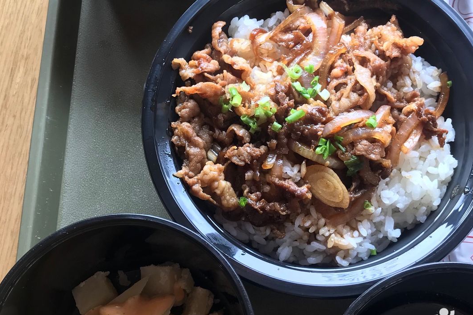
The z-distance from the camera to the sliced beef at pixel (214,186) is 33 cm.
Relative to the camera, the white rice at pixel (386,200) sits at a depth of 34 cm.
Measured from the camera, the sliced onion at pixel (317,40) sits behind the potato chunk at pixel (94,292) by 6 cm.
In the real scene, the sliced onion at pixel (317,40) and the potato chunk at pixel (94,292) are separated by 18 cm, point to point.
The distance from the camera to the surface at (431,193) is 34 cm.
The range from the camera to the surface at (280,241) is 34 cm.
